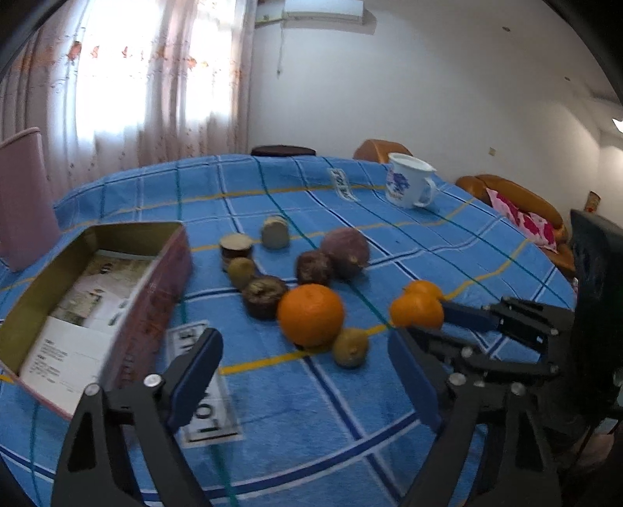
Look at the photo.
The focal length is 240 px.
Please determine how far apart the surface at column 238, row 92 and the surface at column 389, row 130 are. Report lengths in m.
1.58

For this photo, is the surface at column 238, row 92 or the surface at column 389, row 130 closer to the camera?
surface at column 238, row 92

how far the surface at column 262, row 69 from the surface at column 430, row 145
Report lengths in m.
1.99

Camera distance of the surface at column 278, row 151, in m?
1.91

What is the direct line distance between the surface at column 278, row 151 and the surface at column 303, row 101, in m?
0.77

Are the camera and the surface at column 262, row 69 more than 3 m apart? True or false?
false

depth of the surface at column 430, row 145
Report lengths in m.
2.09

Estimate the distance from the camera to the surface at column 403, row 134. Report lengths in m.
2.09

